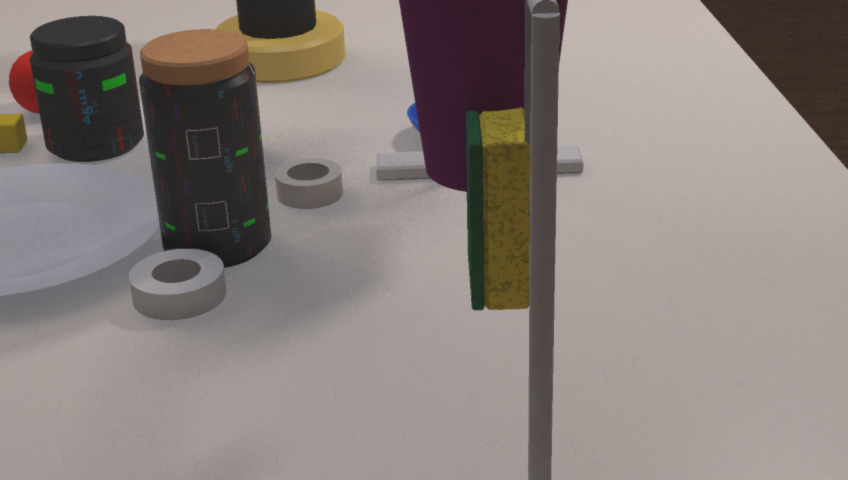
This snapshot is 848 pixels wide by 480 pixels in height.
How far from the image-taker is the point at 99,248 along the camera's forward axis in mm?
895

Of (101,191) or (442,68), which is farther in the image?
(101,191)

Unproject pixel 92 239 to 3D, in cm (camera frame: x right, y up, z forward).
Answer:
(-23.6, 0.0, 91.5)

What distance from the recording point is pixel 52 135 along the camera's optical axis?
1.037 m

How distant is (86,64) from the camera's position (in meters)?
1.006

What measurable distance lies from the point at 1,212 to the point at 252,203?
0.722 feet

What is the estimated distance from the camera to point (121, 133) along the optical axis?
104.2 centimetres

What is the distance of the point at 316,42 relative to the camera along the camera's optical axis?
1189 millimetres

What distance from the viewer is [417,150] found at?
3.429 ft

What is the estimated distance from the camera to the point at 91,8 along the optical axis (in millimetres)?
1416

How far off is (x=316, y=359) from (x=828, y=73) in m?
2.683

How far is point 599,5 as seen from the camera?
4.487 feet

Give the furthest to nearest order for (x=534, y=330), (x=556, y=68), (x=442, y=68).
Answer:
(x=442, y=68) → (x=534, y=330) → (x=556, y=68)

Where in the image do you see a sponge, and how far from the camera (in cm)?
[498,209], 57.5 cm

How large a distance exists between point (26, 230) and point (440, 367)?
1.155 feet

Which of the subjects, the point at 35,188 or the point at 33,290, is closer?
the point at 33,290

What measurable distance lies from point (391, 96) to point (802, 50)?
2437 millimetres

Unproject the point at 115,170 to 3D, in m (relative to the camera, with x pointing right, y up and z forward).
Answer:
(-0.238, 0.054, 0.990)
